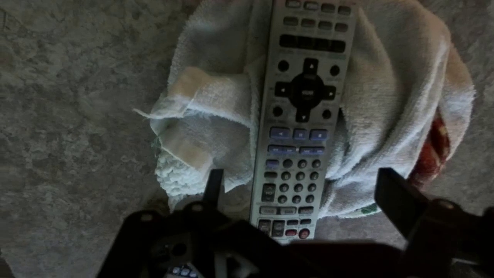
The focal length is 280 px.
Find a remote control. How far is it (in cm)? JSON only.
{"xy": [313, 24], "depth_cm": 16.1}
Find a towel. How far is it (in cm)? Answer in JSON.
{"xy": [409, 91], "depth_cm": 18.3}
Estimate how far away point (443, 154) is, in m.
0.208
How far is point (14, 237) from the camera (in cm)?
25.3
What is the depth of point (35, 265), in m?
0.270
